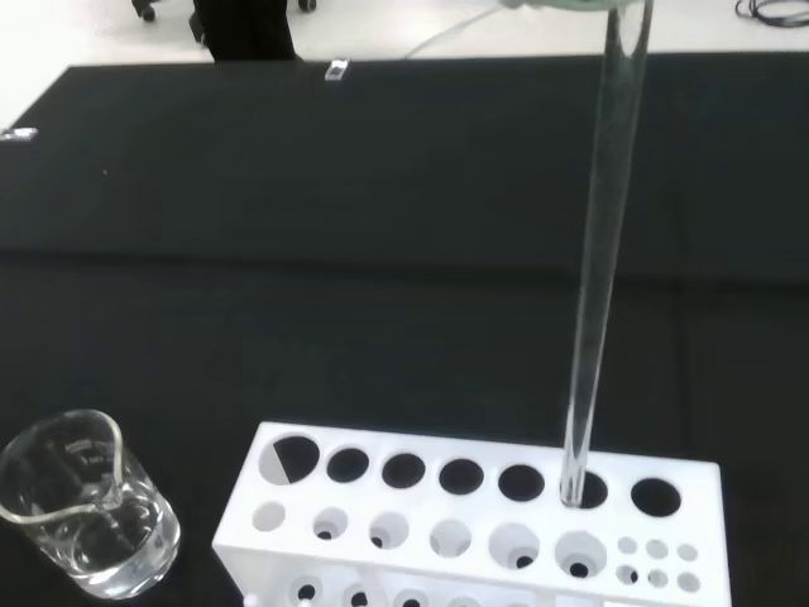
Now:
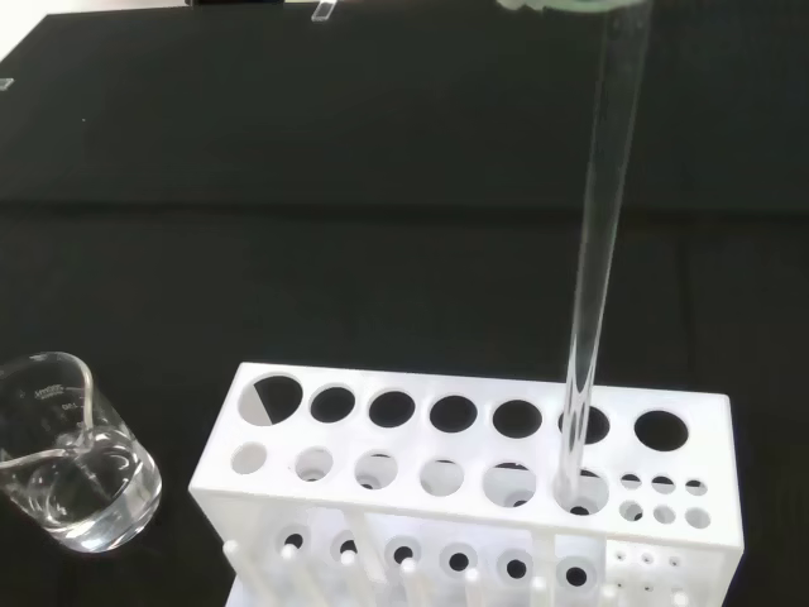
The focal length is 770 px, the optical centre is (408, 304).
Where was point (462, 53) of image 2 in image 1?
[468, 116]
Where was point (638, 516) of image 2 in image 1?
[634, 580]
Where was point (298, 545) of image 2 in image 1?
[311, 597]
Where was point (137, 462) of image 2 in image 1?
[158, 512]
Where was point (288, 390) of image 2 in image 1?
[305, 449]
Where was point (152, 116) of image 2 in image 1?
[171, 171]
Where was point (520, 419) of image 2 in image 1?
[523, 483]
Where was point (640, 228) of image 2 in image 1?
[636, 292]
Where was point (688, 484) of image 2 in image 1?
[680, 550]
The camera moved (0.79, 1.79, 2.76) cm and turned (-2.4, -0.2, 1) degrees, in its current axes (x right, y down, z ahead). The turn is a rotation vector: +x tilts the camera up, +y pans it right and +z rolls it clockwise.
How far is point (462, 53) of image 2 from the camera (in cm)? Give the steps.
Match in image 1: (468, 116)
Lens distortion: small
Without the rotation = (468, 116) rotated by (2.4, 0.2, -1) degrees = (468, 80)
Disparity in y = 80 − 53 = 27 px
Pixels from centre = 80 − 304 = -224 px
Depth = (focal length × move down − pixels from centre × move ahead) / disparity = (770 × 1.79 − (-224) × 2.76) / 27 = (1378.3 − (-618.24)) / 27 = 1996.54 / 27 = 73.9 cm
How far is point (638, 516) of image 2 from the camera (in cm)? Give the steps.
Match in image 1: (634, 580)
Lens distortion: small
Without the rotation = (634, 580) rotated by (2.4, 0.2, -1) degrees = (638, 540)
Disparity in y = 540 − 516 = 24 px
Pixels from centre = 540 − 304 = 236 px
Depth = (focal length × move down − pixels from centre × move ahead) / disparity = (770 × 1.79 − 236 × 2.76) / 24 = (1378.3 − 651.36) / 24 = 726.94 / 24 = 30.3 cm
